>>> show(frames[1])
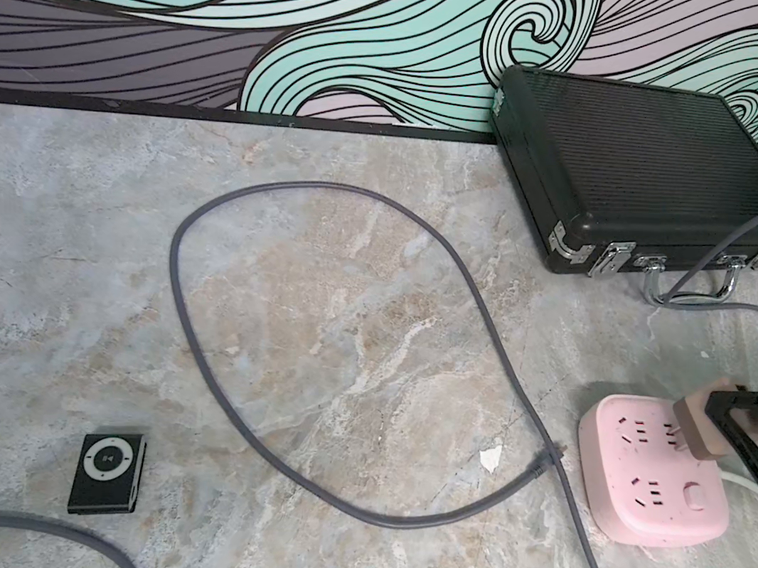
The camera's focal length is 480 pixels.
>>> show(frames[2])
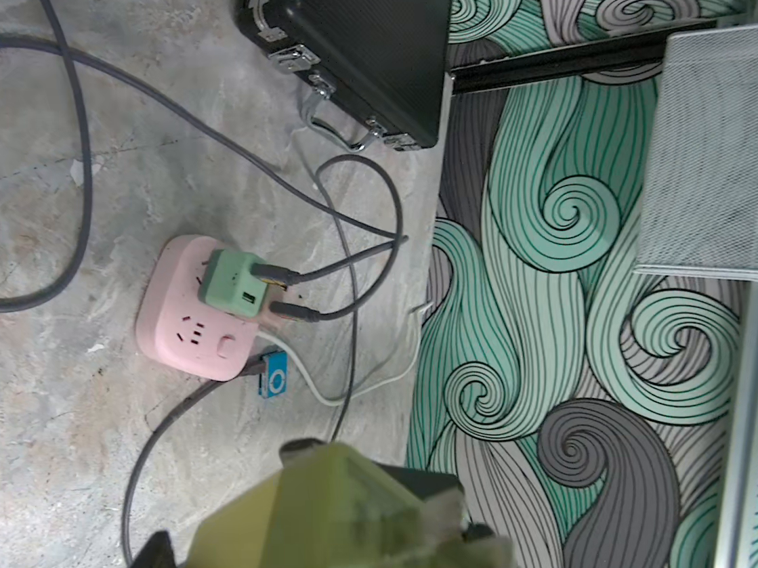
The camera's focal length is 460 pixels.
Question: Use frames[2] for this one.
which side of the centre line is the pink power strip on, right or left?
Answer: Left

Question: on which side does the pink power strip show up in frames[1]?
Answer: Right

